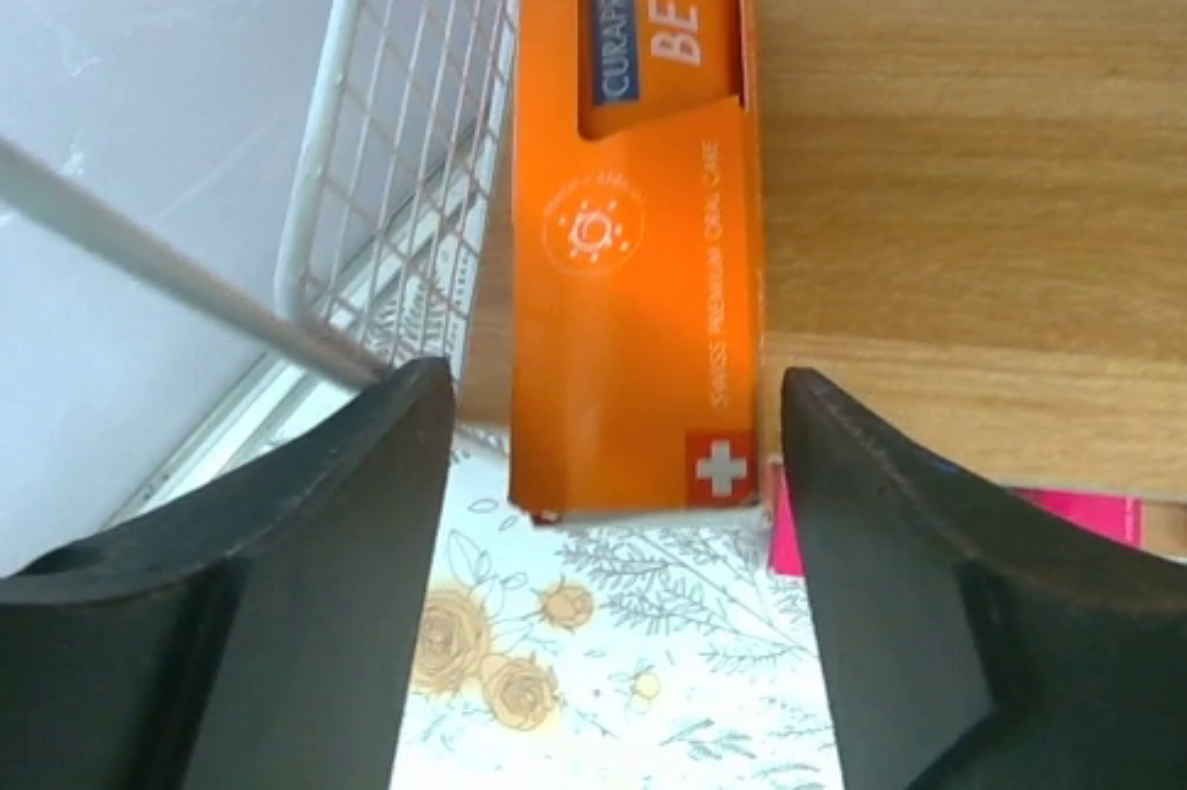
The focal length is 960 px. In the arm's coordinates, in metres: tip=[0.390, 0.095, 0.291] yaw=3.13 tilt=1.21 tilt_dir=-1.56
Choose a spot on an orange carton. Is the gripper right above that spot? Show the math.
Orange carton: pixel (637, 150)
Spot straight below the gripper: (613, 386)
Error right in the picture ≈ 0.005 m
Error up in the picture ≈ 0.034 m
Picture right, in the arm's axes = (cos(yaw), sin(yaw)) = (cos(3.13), sin(3.13)) = (-1.000, 0.012)
Picture up, in the arm's axes = (-sin(yaw), cos(yaw)) = (-0.012, -1.000)
Move = error right * picture right + error up * picture up = 0.005 * (-1.000, 0.012) + 0.034 * (-0.012, -1.000) = (-0.005, -0.034) m
New position = tip + move = (0.390, 0.095) + (-0.005, -0.034) = (0.385, 0.061) m
Length of the move = sqrt((-0.005)^2 + (-0.034)^2) = 0.034 m
Lined up (within 0.02 m)? 0.034 >= 0.02, so no
